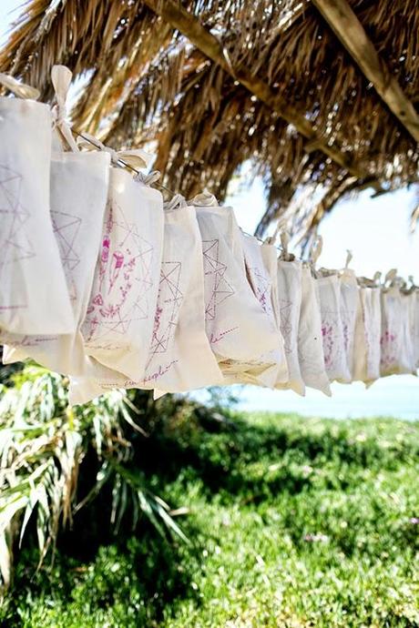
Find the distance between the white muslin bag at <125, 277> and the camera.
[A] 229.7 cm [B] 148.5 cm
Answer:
[B] 148.5 cm
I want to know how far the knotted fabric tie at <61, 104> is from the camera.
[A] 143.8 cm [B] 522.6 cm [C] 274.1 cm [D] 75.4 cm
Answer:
[A] 143.8 cm
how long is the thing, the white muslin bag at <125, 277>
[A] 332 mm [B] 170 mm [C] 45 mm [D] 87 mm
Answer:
[A] 332 mm
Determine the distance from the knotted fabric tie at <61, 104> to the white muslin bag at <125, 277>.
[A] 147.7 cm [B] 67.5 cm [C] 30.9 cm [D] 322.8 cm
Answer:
[C] 30.9 cm
